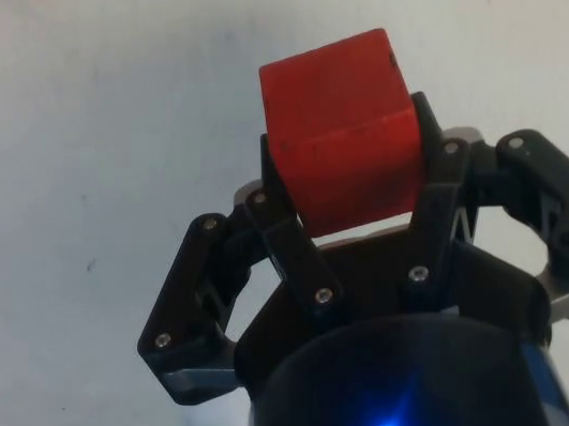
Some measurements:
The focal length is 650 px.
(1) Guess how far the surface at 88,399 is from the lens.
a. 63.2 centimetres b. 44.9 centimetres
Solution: a. 63.2 centimetres
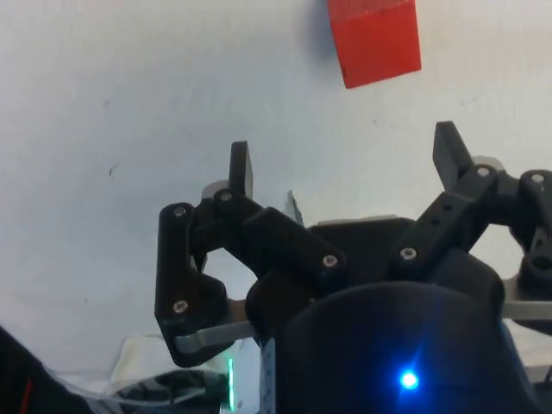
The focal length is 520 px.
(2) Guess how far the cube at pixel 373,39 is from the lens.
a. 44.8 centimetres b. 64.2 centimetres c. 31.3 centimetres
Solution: c. 31.3 centimetres
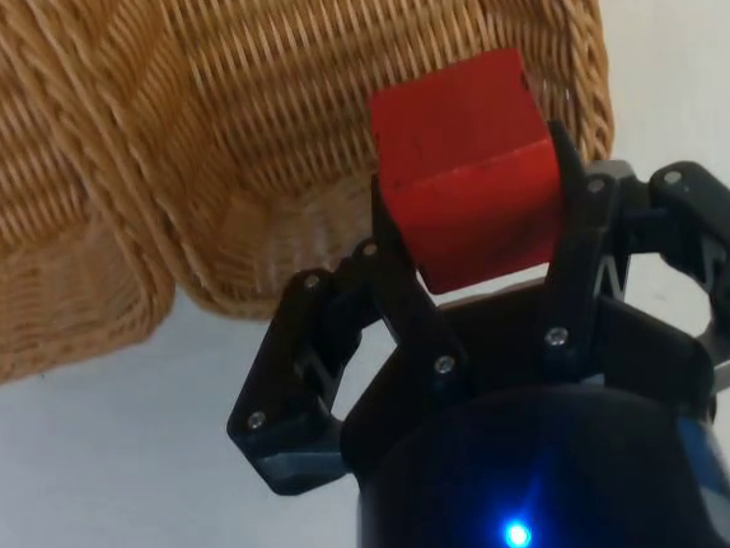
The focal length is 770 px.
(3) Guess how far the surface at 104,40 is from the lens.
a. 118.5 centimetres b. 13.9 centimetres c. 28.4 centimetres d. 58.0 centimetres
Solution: c. 28.4 centimetres
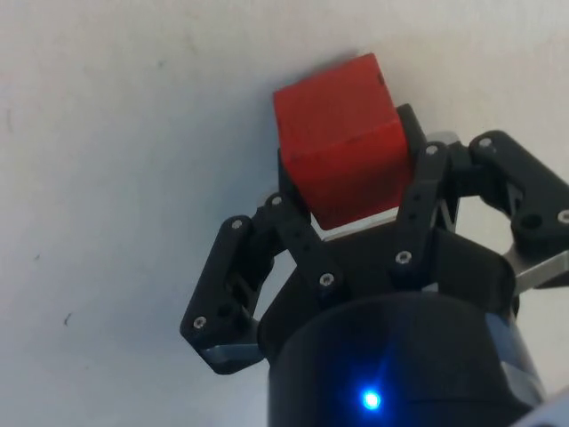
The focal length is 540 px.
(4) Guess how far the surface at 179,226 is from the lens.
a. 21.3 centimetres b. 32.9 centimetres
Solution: b. 32.9 centimetres
